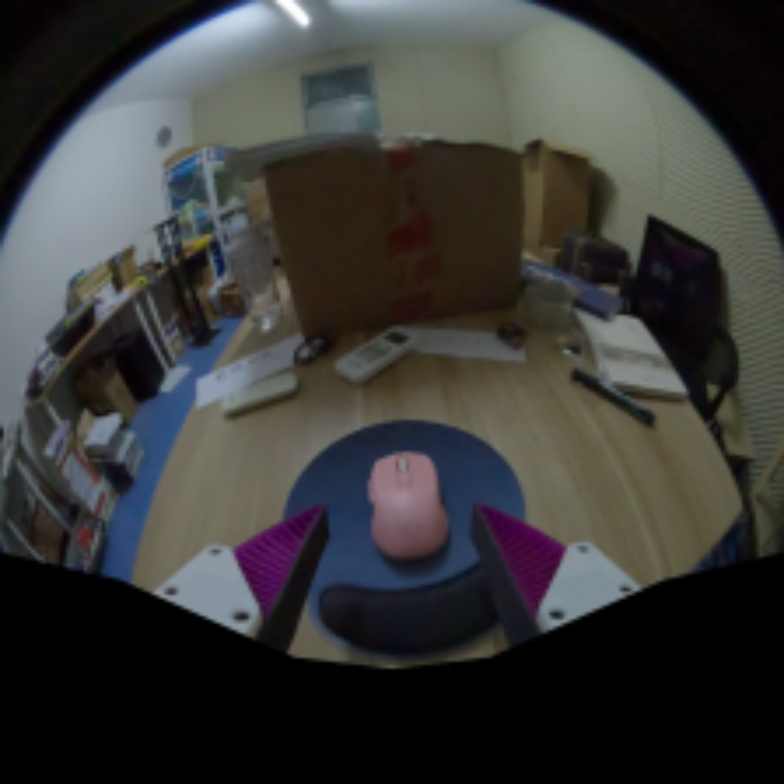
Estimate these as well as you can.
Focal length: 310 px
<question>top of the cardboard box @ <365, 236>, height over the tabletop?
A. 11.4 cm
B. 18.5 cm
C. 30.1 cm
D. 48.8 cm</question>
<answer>C. 30.1 cm</answer>
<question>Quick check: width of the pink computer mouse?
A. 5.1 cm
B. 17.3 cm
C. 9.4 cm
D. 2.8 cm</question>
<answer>A. 5.1 cm</answer>
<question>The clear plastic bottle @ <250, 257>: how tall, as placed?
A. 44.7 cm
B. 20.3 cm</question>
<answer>B. 20.3 cm</answer>
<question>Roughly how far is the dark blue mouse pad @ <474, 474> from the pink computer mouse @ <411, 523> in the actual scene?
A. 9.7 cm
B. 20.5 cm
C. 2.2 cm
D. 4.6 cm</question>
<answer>A. 9.7 cm</answer>
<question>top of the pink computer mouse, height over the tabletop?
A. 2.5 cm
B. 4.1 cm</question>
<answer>B. 4.1 cm</answer>
